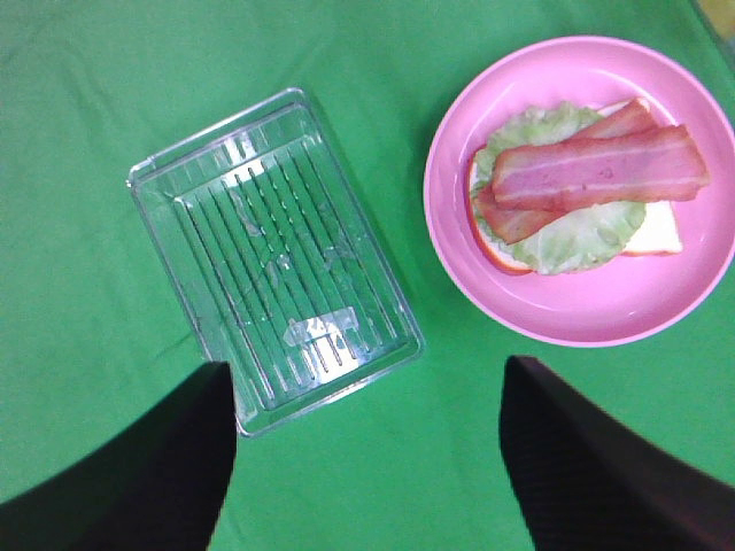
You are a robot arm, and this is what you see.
To fit around the bacon at (651, 165), the fingers should spread 0.043 m.
The bacon at (651, 165) appears at a camera distance of 0.378 m.
Measured end to end, the bacon at (651, 165) is approximately 0.137 m.
